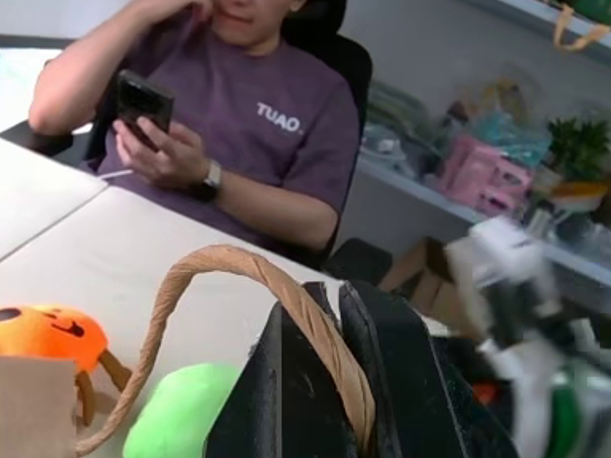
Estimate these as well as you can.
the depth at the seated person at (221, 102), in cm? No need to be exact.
106
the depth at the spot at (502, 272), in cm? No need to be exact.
32
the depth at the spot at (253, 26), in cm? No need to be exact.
107
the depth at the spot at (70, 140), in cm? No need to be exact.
106
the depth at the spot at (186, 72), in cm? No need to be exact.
107
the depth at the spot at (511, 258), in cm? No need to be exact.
32
